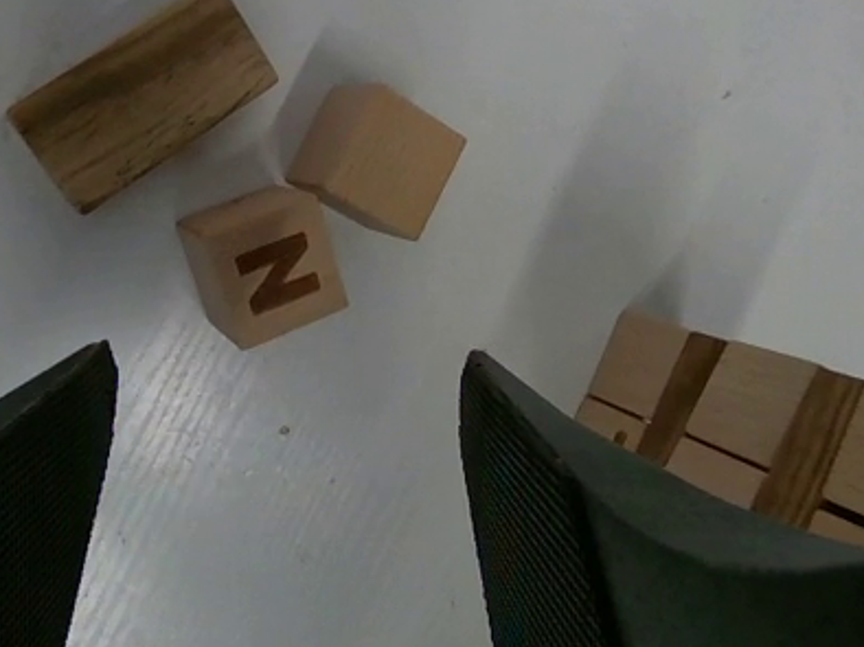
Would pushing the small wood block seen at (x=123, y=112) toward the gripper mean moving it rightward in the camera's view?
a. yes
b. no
a.
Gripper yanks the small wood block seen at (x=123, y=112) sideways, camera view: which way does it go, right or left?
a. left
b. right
b.
